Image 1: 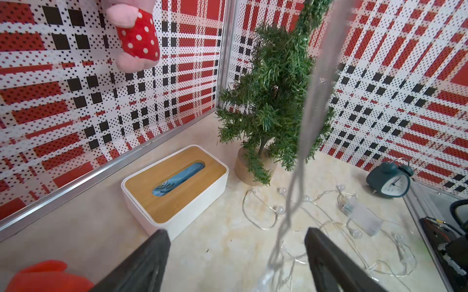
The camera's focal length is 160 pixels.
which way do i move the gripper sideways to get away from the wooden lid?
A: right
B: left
A: right
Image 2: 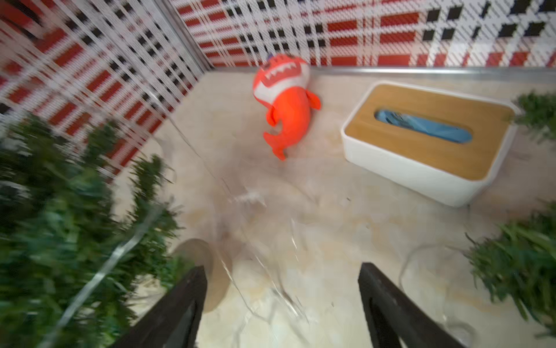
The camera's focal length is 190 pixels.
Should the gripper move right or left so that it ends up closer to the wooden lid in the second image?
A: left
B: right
B: right
